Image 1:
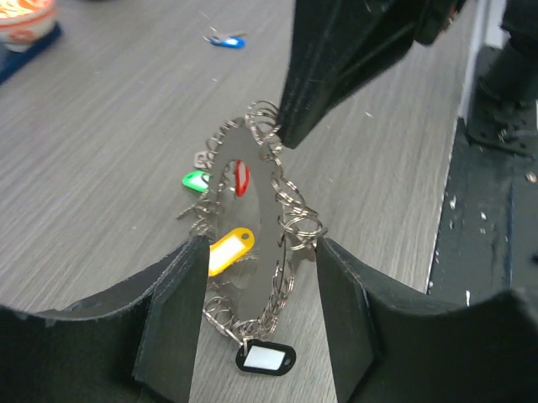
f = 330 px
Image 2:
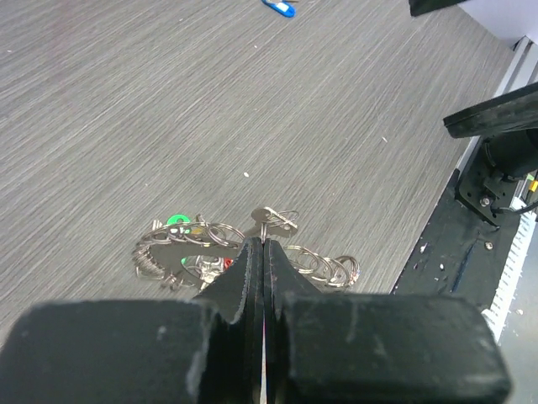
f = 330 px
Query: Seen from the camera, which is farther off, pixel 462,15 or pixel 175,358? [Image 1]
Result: pixel 462,15
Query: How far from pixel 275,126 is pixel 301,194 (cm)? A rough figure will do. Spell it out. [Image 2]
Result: eight centimetres
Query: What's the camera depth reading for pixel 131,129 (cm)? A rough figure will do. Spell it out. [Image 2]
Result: thirty-two centimetres
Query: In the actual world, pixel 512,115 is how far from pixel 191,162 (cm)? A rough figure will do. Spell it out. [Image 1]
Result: thirty-six centimetres
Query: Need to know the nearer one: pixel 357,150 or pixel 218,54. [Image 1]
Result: pixel 357,150
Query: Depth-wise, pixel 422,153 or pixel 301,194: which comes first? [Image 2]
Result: pixel 301,194
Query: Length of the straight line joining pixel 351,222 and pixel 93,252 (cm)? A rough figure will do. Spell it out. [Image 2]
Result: twenty-five centimetres
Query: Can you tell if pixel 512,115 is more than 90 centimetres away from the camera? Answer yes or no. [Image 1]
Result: no
